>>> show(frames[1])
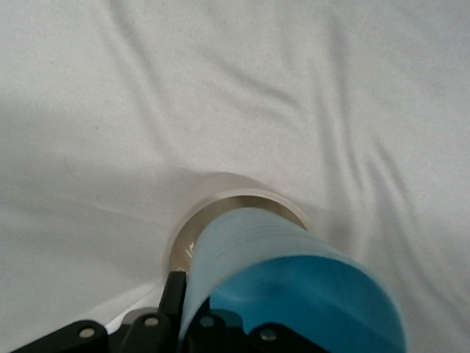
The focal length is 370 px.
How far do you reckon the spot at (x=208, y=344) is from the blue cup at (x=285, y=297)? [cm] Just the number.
10.0

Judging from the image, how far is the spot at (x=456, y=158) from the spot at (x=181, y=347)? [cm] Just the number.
28.8

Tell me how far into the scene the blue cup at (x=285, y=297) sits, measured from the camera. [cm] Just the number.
19.6

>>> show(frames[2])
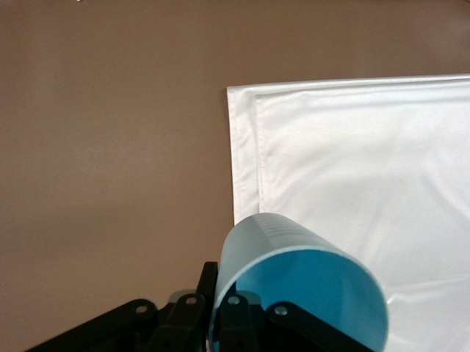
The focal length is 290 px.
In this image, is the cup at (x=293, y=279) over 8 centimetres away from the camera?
Yes.

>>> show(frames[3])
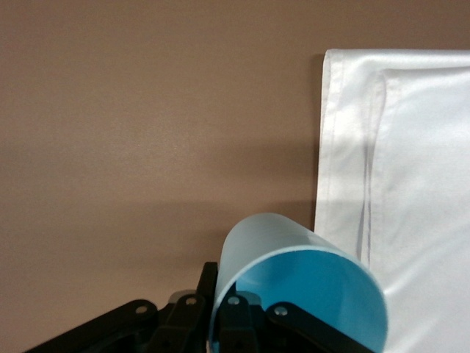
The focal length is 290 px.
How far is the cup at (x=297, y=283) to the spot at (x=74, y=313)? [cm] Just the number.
20.8

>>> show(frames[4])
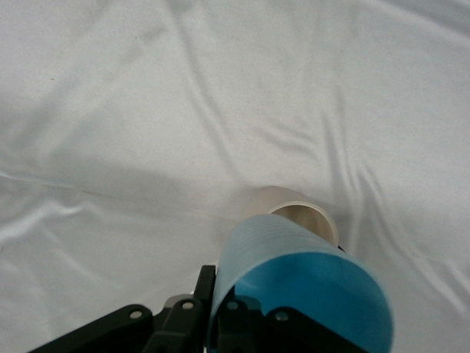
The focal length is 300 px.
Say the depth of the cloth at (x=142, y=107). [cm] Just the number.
34.4

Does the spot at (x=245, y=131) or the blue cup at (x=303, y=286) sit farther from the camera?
spot at (x=245, y=131)

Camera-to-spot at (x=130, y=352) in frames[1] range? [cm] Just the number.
9.6

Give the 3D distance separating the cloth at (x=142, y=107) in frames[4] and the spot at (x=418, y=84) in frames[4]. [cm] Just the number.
34.0

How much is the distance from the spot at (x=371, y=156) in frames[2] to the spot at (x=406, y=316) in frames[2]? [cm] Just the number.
29.4

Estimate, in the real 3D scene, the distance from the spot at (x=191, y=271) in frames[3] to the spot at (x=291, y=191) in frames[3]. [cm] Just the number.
11.4

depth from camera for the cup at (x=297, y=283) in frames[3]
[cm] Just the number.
19.1

